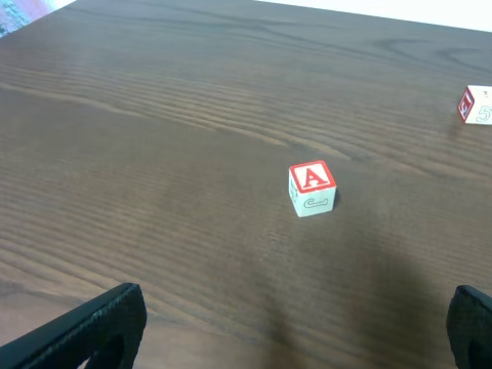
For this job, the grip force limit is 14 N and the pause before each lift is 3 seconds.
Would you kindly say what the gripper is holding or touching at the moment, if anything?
Nothing at the moment.

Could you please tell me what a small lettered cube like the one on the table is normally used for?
It is normally used as a toy for stacking and for learning letters.

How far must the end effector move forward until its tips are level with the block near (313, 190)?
5.9 inches

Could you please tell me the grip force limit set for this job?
14 N

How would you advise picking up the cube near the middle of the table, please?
Grip it gently on two opposite sides and lift it straight up.

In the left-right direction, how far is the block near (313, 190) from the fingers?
right by 0.6 inches

